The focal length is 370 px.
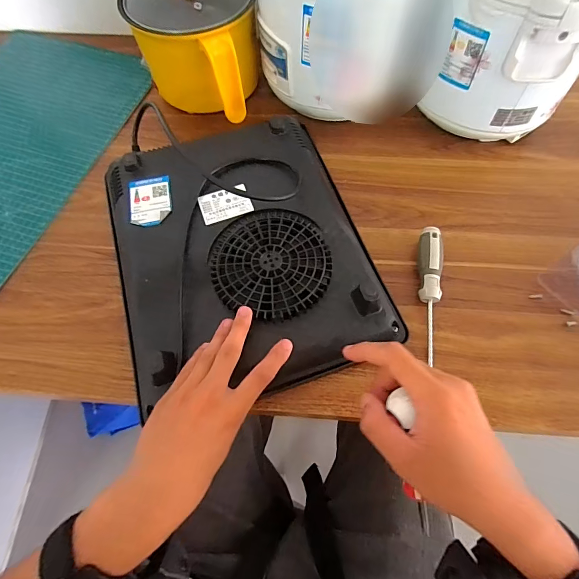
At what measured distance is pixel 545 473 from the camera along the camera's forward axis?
1331 mm

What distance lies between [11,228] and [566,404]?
26.23 inches

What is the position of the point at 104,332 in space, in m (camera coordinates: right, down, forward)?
(-0.202, 0.047, 0.413)

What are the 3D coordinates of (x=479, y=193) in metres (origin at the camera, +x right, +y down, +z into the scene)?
(0.252, -0.127, 0.486)

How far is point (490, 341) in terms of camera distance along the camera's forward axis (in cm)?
39.2

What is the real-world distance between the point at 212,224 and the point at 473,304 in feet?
0.99

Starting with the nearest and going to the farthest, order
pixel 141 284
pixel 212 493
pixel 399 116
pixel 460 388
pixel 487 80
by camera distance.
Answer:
pixel 460 388 < pixel 141 284 < pixel 487 80 < pixel 212 493 < pixel 399 116

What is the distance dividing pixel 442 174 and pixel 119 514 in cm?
51.3

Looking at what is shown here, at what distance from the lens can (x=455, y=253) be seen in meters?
0.44

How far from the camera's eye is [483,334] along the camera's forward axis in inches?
15.60

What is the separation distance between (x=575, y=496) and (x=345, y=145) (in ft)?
4.80

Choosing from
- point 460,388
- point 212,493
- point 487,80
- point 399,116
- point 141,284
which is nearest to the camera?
point 460,388

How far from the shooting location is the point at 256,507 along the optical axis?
0.52 meters

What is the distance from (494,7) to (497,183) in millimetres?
203

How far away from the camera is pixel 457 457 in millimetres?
228

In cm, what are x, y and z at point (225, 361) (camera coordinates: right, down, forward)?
(-5.5, 6.2, 32.4)

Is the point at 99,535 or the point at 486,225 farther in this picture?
the point at 486,225

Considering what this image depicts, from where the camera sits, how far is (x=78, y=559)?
0.25m

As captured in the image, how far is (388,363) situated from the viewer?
257mm

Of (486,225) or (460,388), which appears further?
(486,225)

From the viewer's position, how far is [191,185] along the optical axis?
420 mm

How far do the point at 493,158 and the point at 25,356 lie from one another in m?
0.64

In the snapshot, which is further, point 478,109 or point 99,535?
point 478,109
